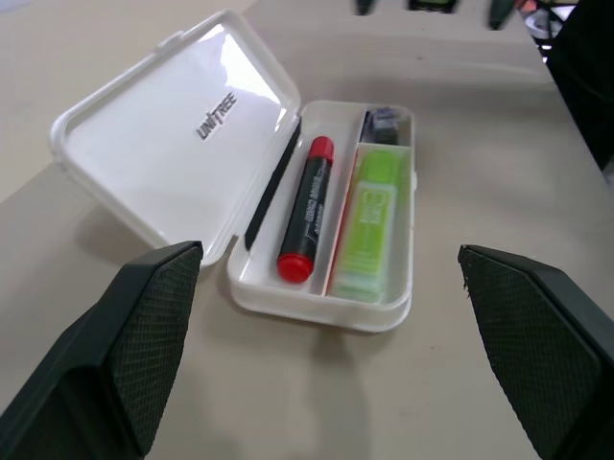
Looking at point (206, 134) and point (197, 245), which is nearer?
point (197, 245)

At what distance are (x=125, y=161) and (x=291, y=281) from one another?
0.094m

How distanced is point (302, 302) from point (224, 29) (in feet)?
0.601

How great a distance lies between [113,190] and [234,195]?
69mm

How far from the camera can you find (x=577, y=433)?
0.061 metres

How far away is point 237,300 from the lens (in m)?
0.175

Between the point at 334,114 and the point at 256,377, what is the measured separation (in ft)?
0.706

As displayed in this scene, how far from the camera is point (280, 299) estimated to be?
166mm

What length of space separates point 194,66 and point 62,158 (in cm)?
9.8

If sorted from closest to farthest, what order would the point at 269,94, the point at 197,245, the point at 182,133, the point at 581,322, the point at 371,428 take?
the point at 581,322, the point at 197,245, the point at 371,428, the point at 182,133, the point at 269,94

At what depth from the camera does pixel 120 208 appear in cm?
15.7

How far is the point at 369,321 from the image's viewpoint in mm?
165

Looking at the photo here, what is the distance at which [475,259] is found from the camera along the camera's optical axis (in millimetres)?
96

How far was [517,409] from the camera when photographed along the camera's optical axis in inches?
2.96

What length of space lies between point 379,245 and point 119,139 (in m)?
0.133

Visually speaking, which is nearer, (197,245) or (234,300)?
(197,245)

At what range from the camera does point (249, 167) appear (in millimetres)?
232

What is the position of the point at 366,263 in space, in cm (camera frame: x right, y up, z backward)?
(2.9, -1.5, -18.5)

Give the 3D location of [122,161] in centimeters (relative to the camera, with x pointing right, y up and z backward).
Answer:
(-8.2, 3.1, -16.6)

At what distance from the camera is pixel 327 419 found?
0.489ft

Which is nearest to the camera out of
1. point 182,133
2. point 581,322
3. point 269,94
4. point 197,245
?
point 581,322

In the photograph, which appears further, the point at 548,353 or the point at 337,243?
the point at 337,243

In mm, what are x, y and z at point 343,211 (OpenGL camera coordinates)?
(21, 12, -214)
